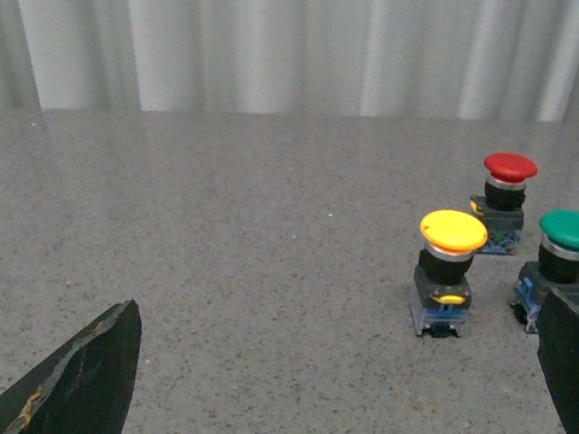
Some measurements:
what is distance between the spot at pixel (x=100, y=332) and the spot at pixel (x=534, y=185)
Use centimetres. 50.9 cm
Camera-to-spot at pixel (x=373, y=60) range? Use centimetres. 65.9 cm
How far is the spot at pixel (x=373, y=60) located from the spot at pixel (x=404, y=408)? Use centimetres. 51.4 cm
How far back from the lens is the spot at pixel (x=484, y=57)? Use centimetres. 65.1 cm
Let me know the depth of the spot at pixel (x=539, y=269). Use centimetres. 30.5 cm
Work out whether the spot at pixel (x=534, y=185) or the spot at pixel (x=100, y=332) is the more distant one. The spot at pixel (x=534, y=185)
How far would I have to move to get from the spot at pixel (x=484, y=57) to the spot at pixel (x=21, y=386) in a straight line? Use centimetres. 69.9 cm
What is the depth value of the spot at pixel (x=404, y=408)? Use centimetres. 25.8 cm
